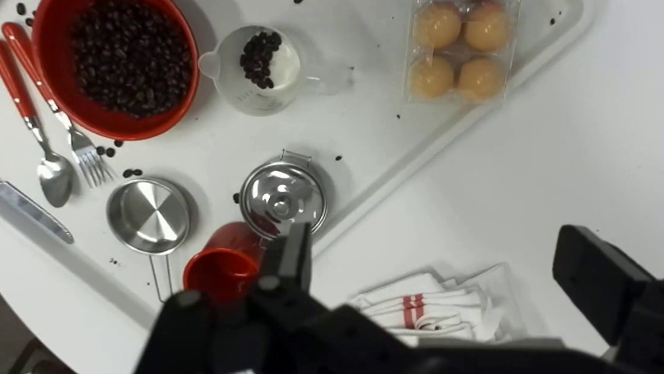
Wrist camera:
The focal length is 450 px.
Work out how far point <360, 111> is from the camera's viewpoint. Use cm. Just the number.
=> 50.0
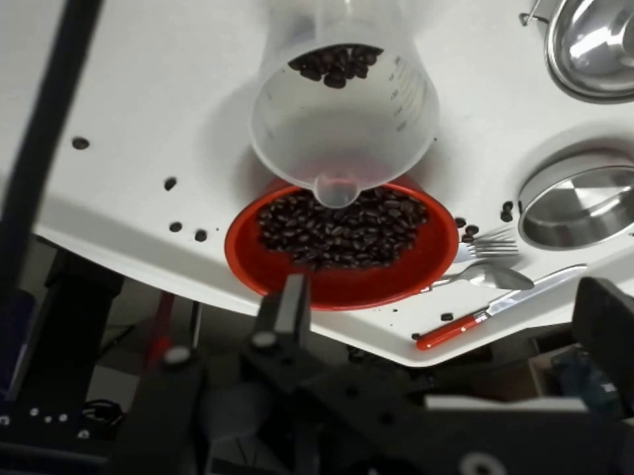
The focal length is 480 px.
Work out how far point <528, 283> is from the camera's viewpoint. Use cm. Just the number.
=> 47.5
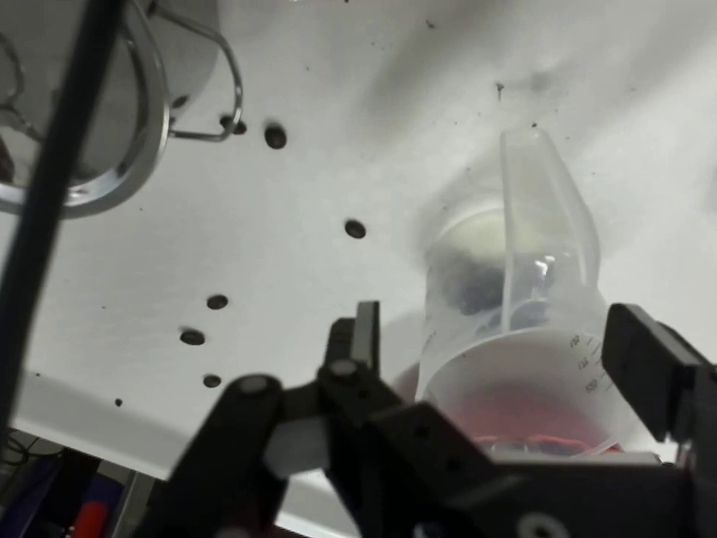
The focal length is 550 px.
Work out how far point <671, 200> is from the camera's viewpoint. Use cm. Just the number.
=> 23.9
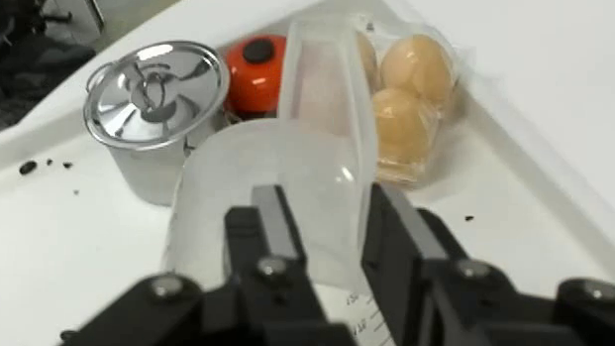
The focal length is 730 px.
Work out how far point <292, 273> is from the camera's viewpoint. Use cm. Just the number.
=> 12.9
